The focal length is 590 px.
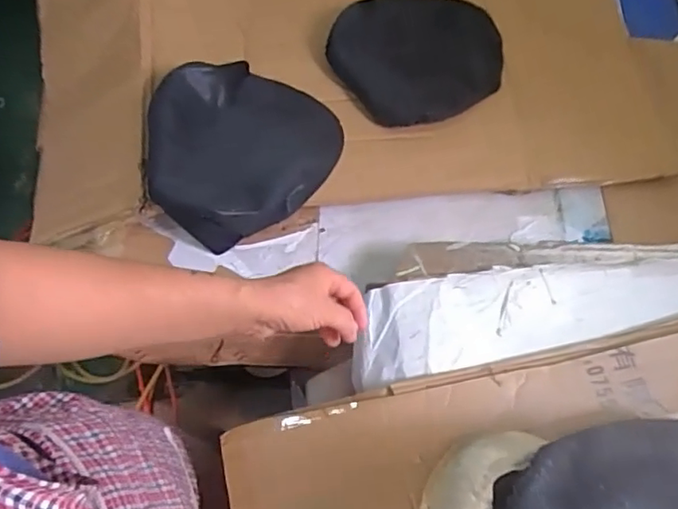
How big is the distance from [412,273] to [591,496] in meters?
0.339

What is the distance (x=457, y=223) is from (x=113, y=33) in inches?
25.70

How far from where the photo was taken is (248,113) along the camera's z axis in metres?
0.870

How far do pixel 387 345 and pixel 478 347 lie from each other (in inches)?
4.18

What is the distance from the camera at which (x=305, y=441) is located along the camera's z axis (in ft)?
2.085

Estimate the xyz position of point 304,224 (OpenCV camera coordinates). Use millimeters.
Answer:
(-49, -42, 835)

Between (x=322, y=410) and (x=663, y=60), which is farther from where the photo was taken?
(x=663, y=60)

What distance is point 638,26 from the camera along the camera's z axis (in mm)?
1107

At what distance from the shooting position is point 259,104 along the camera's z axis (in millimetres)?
878

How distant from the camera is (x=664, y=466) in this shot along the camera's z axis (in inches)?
19.50

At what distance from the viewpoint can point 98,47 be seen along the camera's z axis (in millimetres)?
984

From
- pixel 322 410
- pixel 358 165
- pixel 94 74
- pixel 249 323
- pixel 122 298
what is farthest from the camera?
pixel 94 74

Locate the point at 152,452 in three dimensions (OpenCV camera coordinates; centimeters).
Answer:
(-17.9, 19.0, 56.3)

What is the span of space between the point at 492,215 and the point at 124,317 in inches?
22.52

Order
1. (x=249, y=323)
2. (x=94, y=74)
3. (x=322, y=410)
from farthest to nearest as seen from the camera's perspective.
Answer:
(x=94, y=74), (x=322, y=410), (x=249, y=323)

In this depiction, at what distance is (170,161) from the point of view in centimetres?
76.1

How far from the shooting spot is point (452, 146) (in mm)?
875

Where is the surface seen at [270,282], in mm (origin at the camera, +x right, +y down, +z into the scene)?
(-58, 24, 500)

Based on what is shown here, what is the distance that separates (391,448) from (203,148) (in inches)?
17.16

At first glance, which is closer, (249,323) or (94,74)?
(249,323)

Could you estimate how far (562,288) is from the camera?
0.730 meters

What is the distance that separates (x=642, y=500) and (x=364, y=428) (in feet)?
0.878

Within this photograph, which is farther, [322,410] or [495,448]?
[322,410]
